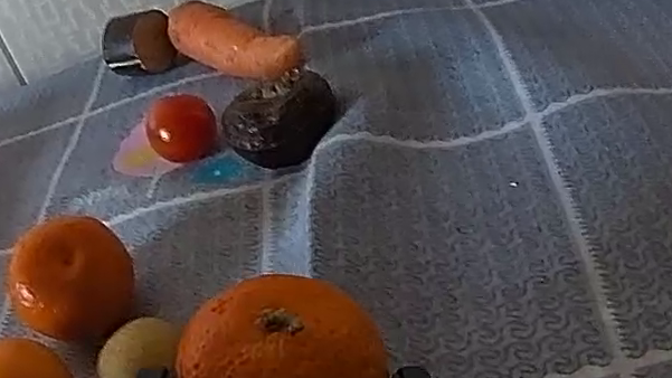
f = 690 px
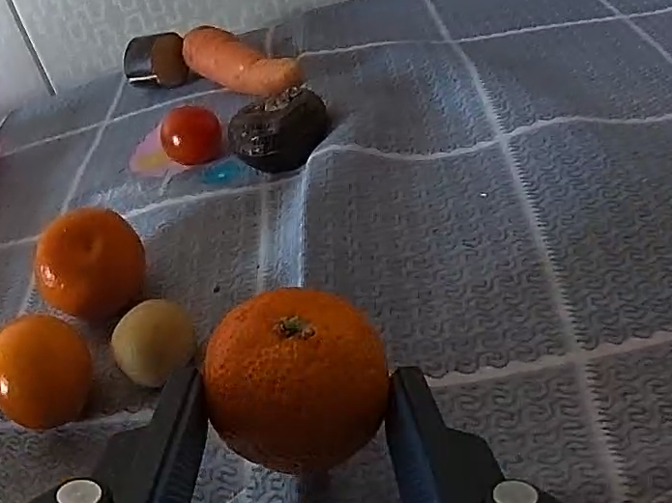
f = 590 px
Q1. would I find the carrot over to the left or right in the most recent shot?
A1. left

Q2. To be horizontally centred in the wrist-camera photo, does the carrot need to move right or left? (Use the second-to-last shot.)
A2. right

